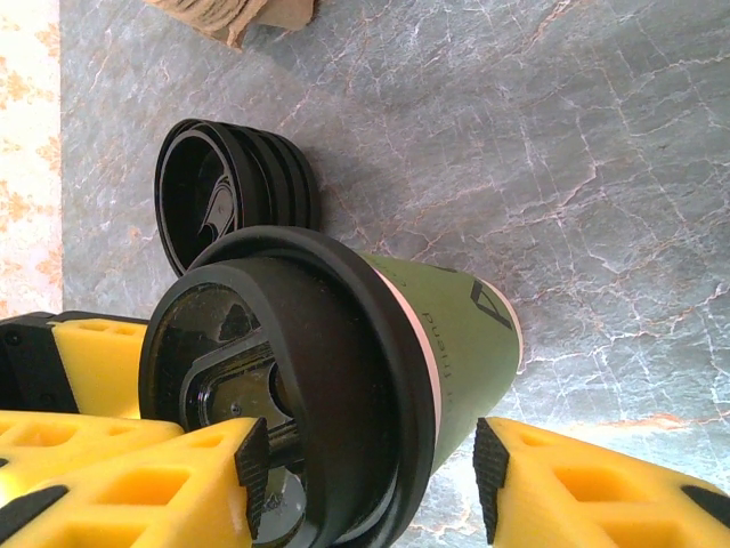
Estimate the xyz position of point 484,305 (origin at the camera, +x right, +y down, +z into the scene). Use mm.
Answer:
(40, 12, 158)

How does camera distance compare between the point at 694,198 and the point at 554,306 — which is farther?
the point at 554,306

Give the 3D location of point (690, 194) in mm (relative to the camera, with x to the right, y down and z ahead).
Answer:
(111, -26, 152)

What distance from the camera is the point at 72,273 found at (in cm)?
47.7

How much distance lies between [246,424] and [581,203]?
0.487ft

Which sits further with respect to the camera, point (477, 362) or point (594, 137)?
point (594, 137)

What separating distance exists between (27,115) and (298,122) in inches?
18.50

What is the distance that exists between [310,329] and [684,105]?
0.153 meters

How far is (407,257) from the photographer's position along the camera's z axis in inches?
8.71

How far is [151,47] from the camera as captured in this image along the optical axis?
36.9cm

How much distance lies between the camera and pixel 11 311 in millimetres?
527

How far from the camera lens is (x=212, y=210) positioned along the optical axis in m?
0.246

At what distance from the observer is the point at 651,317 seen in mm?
160

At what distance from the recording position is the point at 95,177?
43.8 cm

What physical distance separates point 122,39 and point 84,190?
0.153 meters

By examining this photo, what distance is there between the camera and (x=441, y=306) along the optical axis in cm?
12.3

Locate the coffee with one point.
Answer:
(456, 343)

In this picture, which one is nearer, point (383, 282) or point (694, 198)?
point (383, 282)
